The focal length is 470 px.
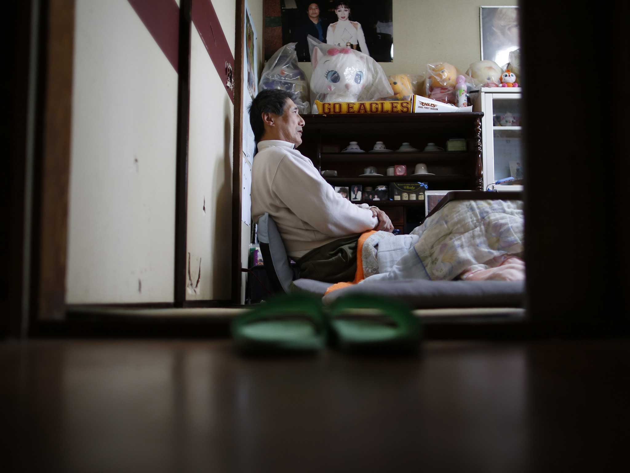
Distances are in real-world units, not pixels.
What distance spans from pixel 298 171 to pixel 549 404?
1.58 meters

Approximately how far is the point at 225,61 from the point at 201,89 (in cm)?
52

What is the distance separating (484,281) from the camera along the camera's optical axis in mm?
1133

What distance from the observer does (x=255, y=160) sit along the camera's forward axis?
79.8 inches

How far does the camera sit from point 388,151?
3330 millimetres

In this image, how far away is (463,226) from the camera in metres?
1.43

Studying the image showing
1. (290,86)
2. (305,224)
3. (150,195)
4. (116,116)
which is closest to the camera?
(116,116)

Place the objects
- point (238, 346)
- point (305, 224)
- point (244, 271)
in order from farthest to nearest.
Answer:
point (244, 271) > point (305, 224) > point (238, 346)

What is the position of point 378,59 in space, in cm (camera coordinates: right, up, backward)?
(50, 139, -367)

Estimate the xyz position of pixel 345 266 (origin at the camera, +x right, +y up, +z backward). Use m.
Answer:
(0.12, -0.11, -1.75)

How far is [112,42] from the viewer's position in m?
1.02

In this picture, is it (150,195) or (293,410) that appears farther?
(150,195)

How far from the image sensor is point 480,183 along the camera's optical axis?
3176 millimetres

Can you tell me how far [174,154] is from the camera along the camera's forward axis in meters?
1.46

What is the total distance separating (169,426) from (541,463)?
24cm

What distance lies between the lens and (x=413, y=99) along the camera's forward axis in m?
3.18

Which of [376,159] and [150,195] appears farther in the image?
[376,159]

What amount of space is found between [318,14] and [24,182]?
11.6 ft

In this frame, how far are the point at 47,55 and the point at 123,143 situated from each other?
1.53 feet

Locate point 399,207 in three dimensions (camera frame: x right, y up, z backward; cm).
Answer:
(60, 21, -334)

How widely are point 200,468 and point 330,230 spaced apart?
1.57 metres

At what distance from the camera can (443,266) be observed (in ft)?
4.64

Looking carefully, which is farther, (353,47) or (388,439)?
(353,47)
